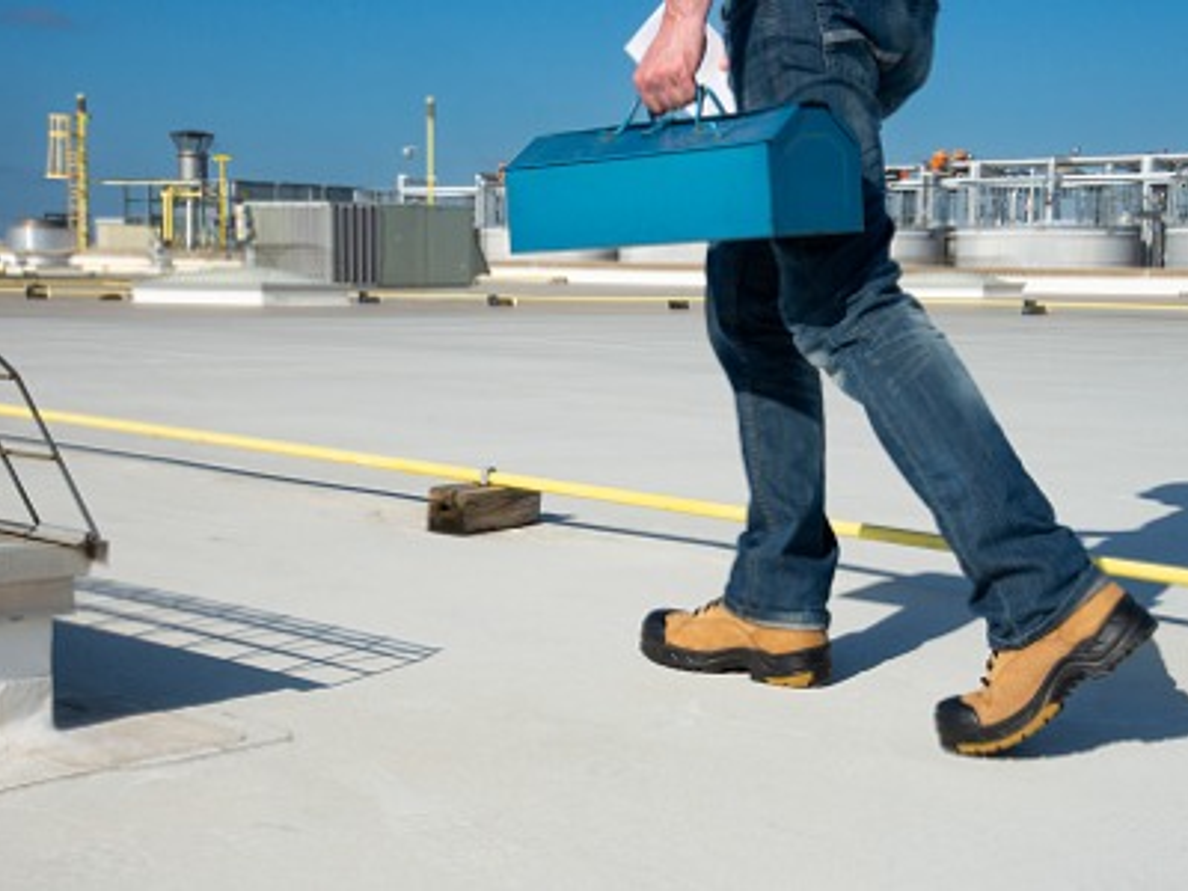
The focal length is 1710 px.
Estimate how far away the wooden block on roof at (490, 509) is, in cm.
412.1
